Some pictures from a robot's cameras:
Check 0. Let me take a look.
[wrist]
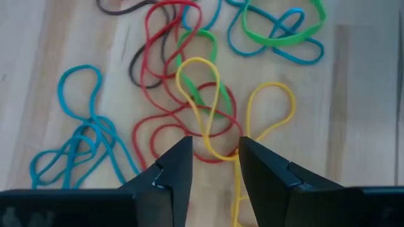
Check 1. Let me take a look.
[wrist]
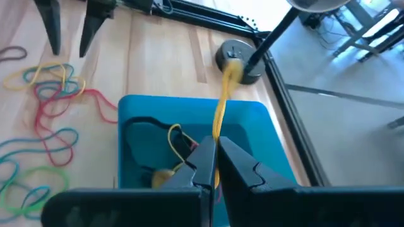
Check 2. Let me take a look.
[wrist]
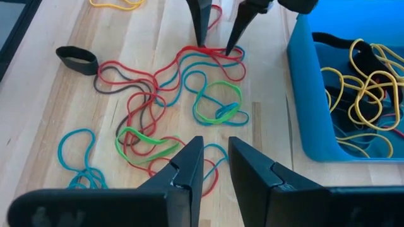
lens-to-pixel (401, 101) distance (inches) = 8.7
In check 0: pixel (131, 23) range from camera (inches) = 6.9
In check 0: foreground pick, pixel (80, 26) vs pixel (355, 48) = pixel (355, 48)
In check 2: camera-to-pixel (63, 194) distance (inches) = 1.3
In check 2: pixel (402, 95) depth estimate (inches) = 8.8
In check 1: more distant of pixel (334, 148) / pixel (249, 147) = pixel (334, 148)
